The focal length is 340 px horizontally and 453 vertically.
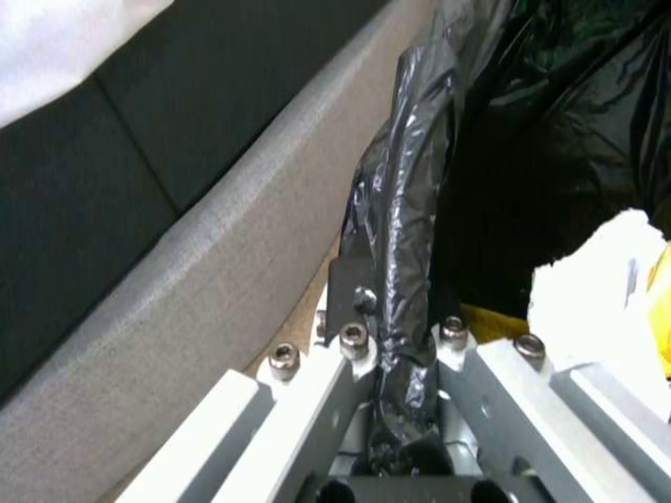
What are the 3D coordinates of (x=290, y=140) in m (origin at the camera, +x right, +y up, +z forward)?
(-0.048, 0.094, 0.375)

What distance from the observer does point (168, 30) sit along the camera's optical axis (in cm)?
26.0

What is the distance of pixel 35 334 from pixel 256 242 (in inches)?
7.75

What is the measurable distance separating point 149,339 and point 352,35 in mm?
352

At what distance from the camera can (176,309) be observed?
33.1cm

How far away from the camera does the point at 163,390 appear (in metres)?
0.37

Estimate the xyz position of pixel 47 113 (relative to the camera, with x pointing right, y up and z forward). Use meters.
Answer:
(-0.192, 0.070, 0.224)

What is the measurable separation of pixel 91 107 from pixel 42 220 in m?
0.07

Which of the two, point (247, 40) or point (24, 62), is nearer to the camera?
point (24, 62)

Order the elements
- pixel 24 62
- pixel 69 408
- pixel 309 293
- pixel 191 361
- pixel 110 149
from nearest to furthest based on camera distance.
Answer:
1. pixel 24 62
2. pixel 110 149
3. pixel 69 408
4. pixel 191 361
5. pixel 309 293

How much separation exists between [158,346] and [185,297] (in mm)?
49

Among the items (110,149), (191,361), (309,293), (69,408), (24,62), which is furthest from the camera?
(309,293)

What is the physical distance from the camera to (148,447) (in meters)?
0.41

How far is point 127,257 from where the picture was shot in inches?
11.89

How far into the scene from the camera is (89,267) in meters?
0.28

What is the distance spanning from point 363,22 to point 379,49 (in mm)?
37

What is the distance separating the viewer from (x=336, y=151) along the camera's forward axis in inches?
17.46

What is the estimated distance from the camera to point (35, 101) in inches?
8.02

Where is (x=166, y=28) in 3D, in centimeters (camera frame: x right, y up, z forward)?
(-13.0, 13.1, 25.9)

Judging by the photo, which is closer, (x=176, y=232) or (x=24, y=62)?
(x=24, y=62)

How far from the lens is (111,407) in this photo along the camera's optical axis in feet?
1.11

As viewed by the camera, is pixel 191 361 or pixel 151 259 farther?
pixel 191 361

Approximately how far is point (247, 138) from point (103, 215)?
14.6cm
